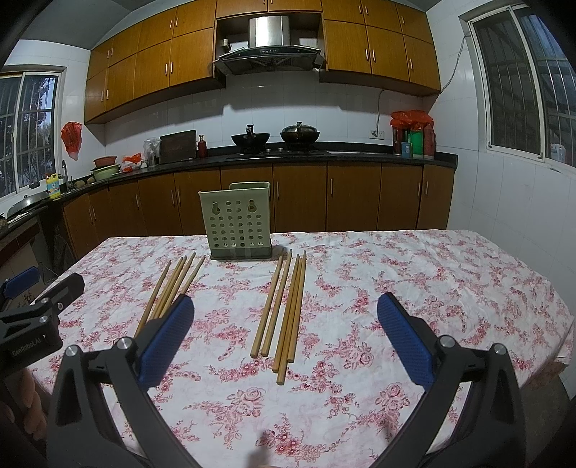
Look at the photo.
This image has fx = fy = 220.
What's the camera depth reading for the surface at column 437, row 107, in m? Round it.
1.5m
What's the 3D distance the surface at column 179, row 82 to the surface at column 437, row 107, in m? Round it.
2.3m
Give the depth of the surface at column 275, row 189 relative to the camera. I need it in m. Round it.
1.5m
How far do you reckon the surface at column 212, row 345 is from the surface at column 143, row 249, in m? Round it.
0.4m
The surface at column 355, row 76 to the surface at column 275, row 189, how far, in m? Round it.
1.2m
Checking: how far is the surface at column 143, row 249 from my camera right now, in m? Round it.
0.5m
